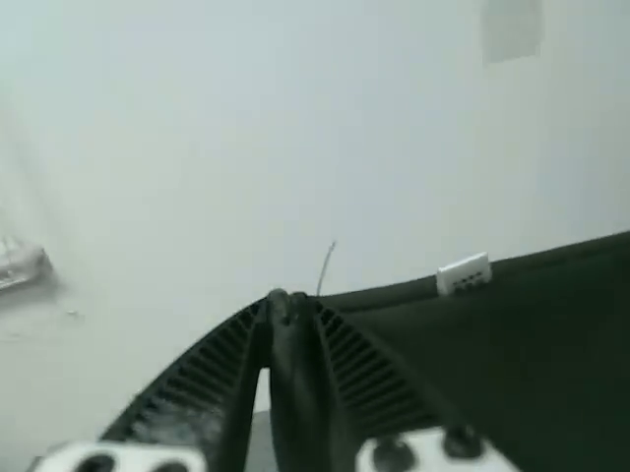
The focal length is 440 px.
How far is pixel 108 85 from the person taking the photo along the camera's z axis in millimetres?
461

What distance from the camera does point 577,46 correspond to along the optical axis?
45.6 centimetres

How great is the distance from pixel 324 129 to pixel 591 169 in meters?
0.293

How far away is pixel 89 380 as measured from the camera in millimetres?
564

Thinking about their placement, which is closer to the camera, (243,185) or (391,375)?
(391,375)

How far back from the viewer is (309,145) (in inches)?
18.95

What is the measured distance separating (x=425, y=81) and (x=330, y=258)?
21.7 centimetres

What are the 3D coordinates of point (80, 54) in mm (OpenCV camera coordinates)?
(-237, -186, 453)

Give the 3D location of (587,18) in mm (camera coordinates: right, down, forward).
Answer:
(277, -222, 449)

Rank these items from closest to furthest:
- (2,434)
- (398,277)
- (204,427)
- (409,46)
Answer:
(204,427) < (409,46) < (398,277) < (2,434)

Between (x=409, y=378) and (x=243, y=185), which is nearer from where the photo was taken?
(x=409, y=378)

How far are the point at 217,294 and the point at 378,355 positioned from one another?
1.470 ft

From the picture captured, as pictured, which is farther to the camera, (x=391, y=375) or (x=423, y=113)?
(x=423, y=113)

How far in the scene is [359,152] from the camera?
0.484m

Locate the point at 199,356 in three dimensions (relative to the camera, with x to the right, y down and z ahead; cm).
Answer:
(-2.6, 2.7, 10.1)

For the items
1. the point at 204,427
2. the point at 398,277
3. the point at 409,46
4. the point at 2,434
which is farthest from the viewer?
the point at 2,434

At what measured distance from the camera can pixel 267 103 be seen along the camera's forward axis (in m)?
0.468

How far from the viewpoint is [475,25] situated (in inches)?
17.72

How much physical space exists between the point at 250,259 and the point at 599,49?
43.2 centimetres

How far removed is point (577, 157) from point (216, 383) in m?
0.508

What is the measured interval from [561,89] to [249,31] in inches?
12.90

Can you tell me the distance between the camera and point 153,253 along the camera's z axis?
517 millimetres

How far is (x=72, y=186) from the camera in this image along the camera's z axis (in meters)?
0.493
